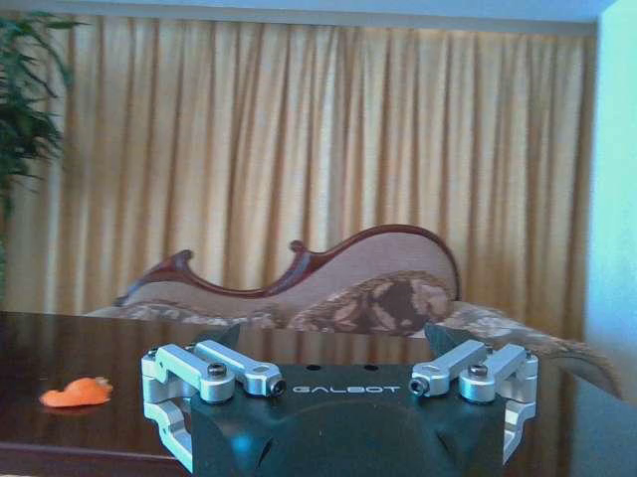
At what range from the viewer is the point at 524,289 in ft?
7.786

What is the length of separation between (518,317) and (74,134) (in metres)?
3.010

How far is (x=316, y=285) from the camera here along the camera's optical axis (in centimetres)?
189.3

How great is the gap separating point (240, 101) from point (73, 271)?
1528 mm

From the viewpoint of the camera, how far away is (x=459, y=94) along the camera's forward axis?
246.8cm

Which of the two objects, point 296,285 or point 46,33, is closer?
point 296,285

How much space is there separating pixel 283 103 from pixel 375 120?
59.7cm

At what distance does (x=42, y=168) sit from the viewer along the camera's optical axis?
245.9 cm

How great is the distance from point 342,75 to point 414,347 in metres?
2.191

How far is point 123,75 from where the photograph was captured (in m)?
2.480

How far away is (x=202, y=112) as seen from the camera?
2.489m

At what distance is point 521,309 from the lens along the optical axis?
236.8cm

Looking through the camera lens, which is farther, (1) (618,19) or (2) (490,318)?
(1) (618,19)

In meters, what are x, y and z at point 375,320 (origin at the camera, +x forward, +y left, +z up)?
(1.621, -0.255, -0.332)

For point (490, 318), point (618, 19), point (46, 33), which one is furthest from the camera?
point (46, 33)

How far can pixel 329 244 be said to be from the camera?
2.406m

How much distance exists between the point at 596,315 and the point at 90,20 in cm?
342.6

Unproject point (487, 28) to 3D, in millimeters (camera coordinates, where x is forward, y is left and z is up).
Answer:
(2417, -1082, 1335)

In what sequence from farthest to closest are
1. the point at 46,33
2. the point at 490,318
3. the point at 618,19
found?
the point at 46,33
the point at 618,19
the point at 490,318

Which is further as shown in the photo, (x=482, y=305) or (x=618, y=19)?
(x=482, y=305)

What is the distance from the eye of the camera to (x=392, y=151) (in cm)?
248.3

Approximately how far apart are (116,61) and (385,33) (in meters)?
1.734

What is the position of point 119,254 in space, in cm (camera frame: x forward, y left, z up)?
(249.9, 125.3, -9.1)
